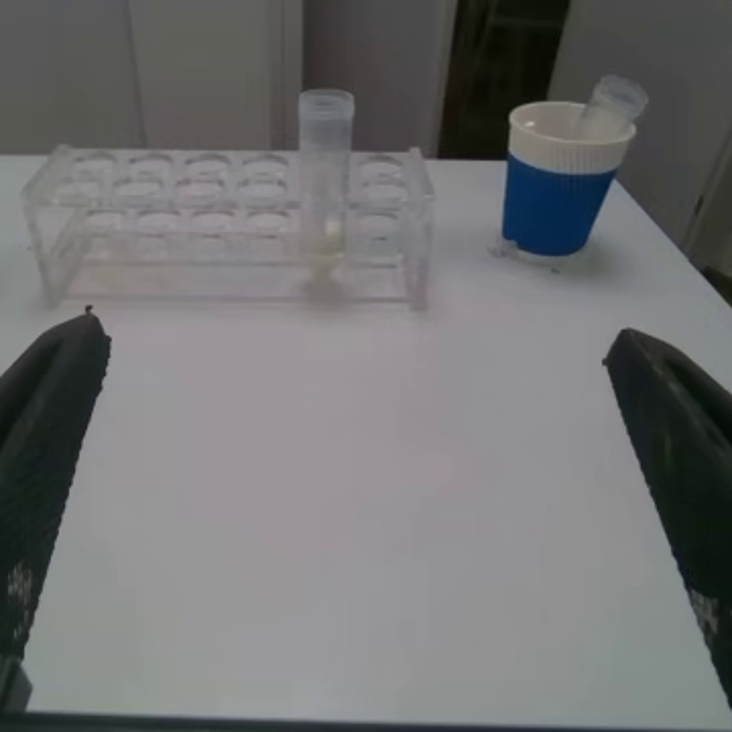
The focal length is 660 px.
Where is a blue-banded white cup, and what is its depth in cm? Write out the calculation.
Position in the image: (562, 163)
Edges: (564, 256), (573, 104)
Size in the image = sqrt((573 - 564)^2 + (256 - 104)^2) = 152 px
True size ≈ 10.2 cm
Depth = focal length * true size / size in the image = 660 * 10.2 / 152 = 44.3 cm
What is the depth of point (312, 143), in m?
0.365
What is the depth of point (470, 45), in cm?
259.8
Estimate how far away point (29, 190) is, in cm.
38.0
